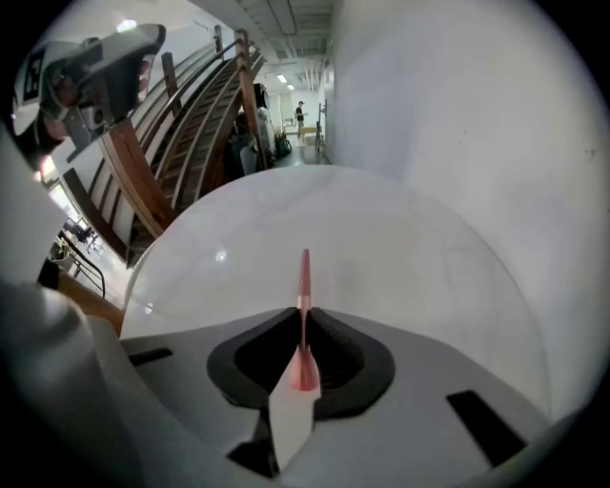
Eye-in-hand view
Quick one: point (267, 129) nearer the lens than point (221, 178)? no
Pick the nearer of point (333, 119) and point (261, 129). point (333, 119)
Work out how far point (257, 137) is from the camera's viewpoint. around 2.00 metres
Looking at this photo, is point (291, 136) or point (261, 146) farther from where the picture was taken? point (291, 136)
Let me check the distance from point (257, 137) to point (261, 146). around 0.16 metres
